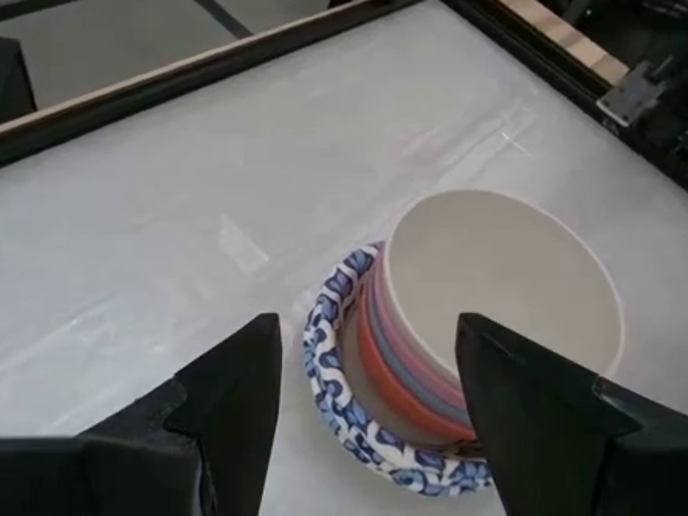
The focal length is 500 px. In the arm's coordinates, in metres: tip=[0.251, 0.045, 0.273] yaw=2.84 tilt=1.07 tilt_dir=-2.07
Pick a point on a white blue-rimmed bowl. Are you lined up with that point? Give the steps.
White blue-rimmed bowl: pixel (436, 473)
Spot straight below the gripper: below the image
Offset right in the image ≈ 0.100 m
Offset up in the image ≈ 0.019 m
Image right, in the arm's axes = (cos(yaw), sin(yaw)) = (cos(2.84), sin(2.84)) = (-0.955, 0.297)
Image up, in the arm's axes = (-sin(yaw), cos(yaw)) = (-0.297, -0.955)
Move = offset right × image right + offset up × image up = 0.100 × (-0.955, 0.297) + 0.019 × (-0.297, -0.955) = (-0.101, 0.012) m
New position = tip + move = (0.251, 0.045) + (-0.101, 0.012) = (0.150, 0.057) m
Length of the move = √((-0.101)² + 0.012²) = 0.102 m
Lined up (within 0.02 m)? 0.102 ≥ 0.02, so no
